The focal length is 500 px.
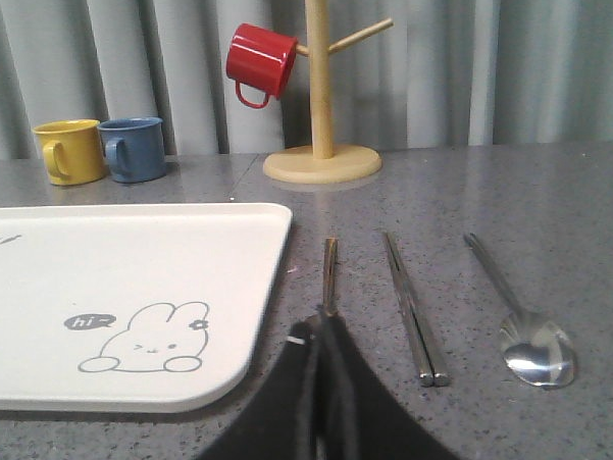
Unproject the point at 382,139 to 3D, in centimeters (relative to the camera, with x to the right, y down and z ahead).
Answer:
(10.9, -13.0, 71.5)

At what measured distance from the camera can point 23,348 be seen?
296 millimetres

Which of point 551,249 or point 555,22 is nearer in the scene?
point 551,249

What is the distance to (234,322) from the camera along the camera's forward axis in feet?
1.009

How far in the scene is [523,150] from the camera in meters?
0.657

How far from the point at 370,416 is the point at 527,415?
18.7cm

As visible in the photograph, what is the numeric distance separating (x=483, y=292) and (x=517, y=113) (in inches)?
17.44

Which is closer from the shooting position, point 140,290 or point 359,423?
point 359,423

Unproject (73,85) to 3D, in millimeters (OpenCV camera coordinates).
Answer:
(-325, -203, 707)

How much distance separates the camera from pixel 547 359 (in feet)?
0.860

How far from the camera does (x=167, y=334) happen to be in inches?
11.87

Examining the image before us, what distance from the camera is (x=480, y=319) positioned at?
30.1cm

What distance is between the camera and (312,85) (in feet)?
1.949

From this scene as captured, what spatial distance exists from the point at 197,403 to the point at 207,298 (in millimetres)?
110

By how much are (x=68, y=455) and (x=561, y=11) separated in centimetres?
68.4

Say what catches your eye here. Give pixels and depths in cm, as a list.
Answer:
- spoon (532, 345): 27.4 cm
- tray (141, 264): 39.1 cm
- fork (330, 268): 36.9 cm

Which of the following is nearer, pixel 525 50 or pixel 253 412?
pixel 253 412

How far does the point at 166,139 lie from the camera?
73.6cm
